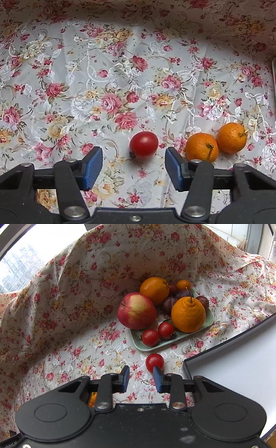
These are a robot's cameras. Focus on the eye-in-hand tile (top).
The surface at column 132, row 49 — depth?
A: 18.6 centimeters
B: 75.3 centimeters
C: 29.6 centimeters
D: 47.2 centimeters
C

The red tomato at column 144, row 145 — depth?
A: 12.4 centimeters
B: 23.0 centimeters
B

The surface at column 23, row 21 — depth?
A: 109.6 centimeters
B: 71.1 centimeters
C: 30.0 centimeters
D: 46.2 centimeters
C

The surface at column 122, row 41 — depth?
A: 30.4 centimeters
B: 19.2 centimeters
A

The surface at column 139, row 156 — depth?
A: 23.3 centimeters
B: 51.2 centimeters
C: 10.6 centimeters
A

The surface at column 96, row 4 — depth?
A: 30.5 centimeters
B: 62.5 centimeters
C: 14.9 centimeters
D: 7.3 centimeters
A

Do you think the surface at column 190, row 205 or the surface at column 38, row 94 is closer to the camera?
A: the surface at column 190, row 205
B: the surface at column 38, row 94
A

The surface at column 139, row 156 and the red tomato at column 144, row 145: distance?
1.4 centimeters.

